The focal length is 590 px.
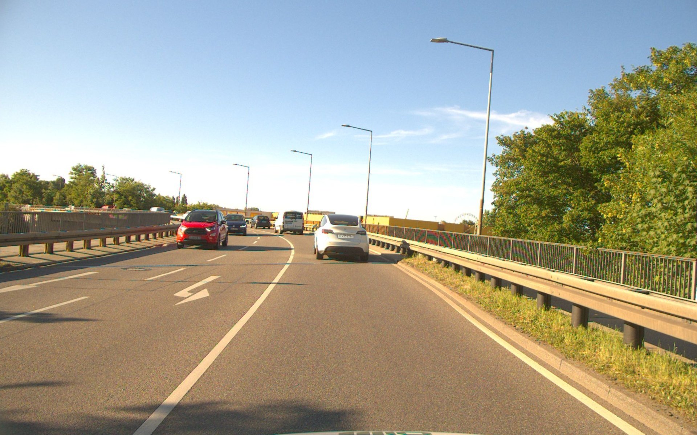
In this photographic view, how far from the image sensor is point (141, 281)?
1321 cm

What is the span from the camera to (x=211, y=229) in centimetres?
2542

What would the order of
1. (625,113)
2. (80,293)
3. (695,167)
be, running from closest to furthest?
(695,167)
(80,293)
(625,113)

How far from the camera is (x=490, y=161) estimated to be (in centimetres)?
2605

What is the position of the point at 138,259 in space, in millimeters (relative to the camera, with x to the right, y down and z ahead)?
(-7072, 1409, 19228)

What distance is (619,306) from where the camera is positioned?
6.13 m

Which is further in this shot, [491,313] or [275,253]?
[275,253]

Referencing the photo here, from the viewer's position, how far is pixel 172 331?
7.78 metres

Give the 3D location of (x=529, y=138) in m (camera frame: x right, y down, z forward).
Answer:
(7.88, -3.22, 26.29)

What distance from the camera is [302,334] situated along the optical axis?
777 cm

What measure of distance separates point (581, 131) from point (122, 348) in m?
19.1

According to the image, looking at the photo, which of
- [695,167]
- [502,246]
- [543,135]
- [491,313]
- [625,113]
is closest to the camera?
[491,313]

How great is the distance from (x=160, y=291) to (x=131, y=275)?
11.0 ft

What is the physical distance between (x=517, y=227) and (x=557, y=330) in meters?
16.1

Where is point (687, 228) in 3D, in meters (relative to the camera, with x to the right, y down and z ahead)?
(5.79, 0.24, 10.20)

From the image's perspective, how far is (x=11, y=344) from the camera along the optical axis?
677 centimetres

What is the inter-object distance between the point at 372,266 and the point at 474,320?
33.1ft

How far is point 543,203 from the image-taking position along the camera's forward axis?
23090 mm

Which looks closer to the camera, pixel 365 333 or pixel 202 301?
pixel 365 333

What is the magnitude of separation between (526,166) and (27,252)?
17.1 metres

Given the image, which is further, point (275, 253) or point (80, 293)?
point (275, 253)

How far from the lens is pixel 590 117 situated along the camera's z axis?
69.0 ft

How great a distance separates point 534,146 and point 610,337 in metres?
20.5
